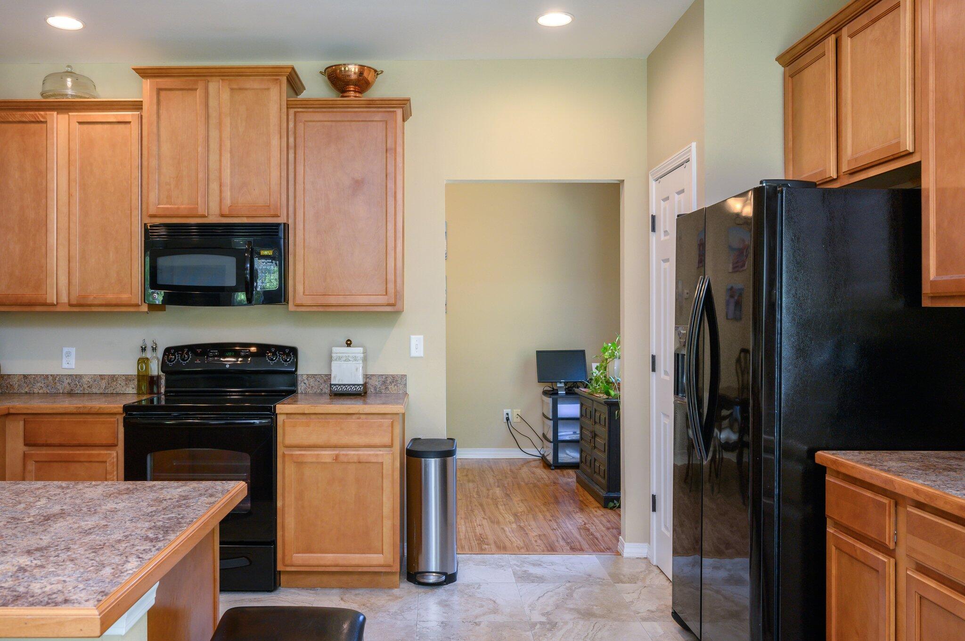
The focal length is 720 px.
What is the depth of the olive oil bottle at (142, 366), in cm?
403.0
